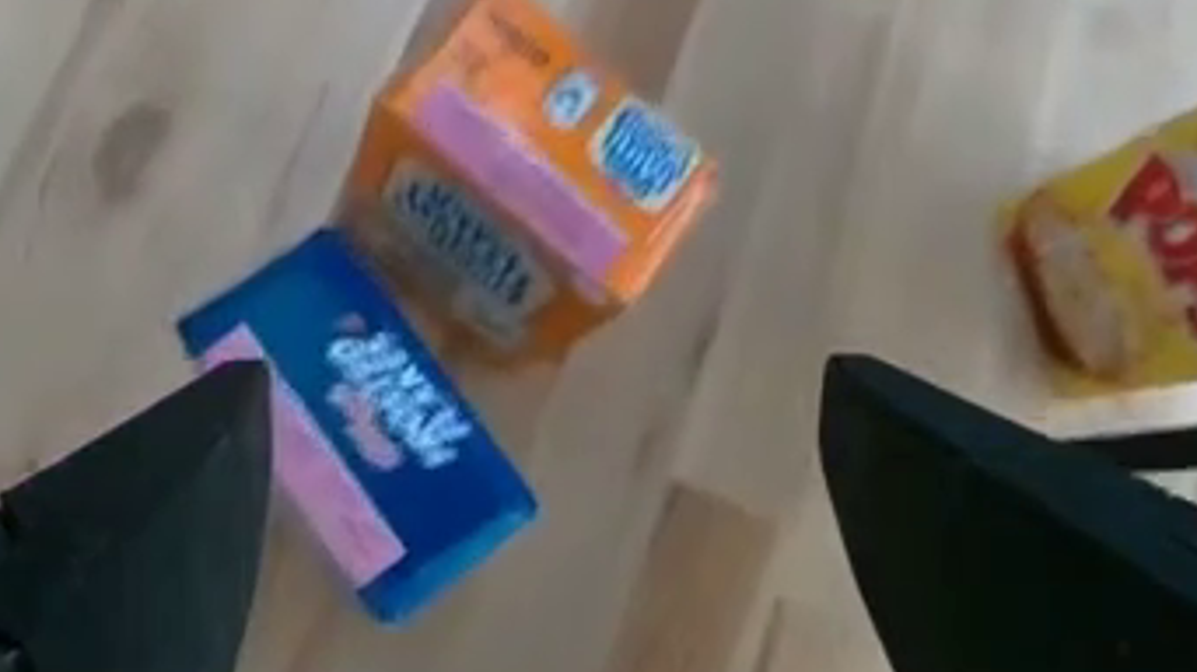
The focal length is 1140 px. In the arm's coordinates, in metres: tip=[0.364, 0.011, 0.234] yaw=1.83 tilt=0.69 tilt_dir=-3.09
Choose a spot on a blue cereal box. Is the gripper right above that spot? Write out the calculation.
Blue cereal box: pixel (397, 474)
Where the gripper would land: (399, 491)
Gap right in the image ~ 0.000 m
Gap up in the image ~ 0.003 m
Image right, in the arm's axes = (cos(yaw), sin(yaw)) = (cos(1.83), sin(1.83)) = (-0.256, 0.967)
Image up, in the arm's axes = (-sin(yaw), cos(yaw)) = (-0.967, -0.256)
Move = gap right * image right + gap up * image up = 0.000 * (-0.256, 0.967) + 0.003 * (-0.967, -0.256) = (-0.003, -0.001) m
Target = tip + move = (0.364, 0.011) + (-0.003, -0.001) = (0.361, 0.010) m
Length of the move = sqrt((-0.003)**2 + (-0.001)**2) = 0.003 m
Lined up (within 0.02 m)? 0.003 < 0.02, so yes
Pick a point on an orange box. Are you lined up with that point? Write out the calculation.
Orange box: pixel (526, 187)
Where the gripper would land: (399, 491)
Gap right in the image ~ 0.028 m
Gap up in the image ~ 0.065 m
Image right, in the arm's axes = (cos(yaw), sin(yaw)) = (cos(1.83), sin(1.83)) = (-0.256, 0.967)
Image up, in the arm's axes = (-sin(yaw), cos(yaw)) = (-0.967, -0.256)
Move = gap right * image right + gap up * image up = 0.028 * (-0.256, 0.967) + 0.065 * (-0.967, -0.256) = (-0.070, 0.010) m
Target = tip + move = (0.364, 0.011) + (-0.070, 0.010) = (0.294, 0.021) m
Length of the move = sqrt((-0.070)**2 + 0.010**2) = 0.071 m
Lined up (within 0.02 m)? 0.071 >= 0.02, so no
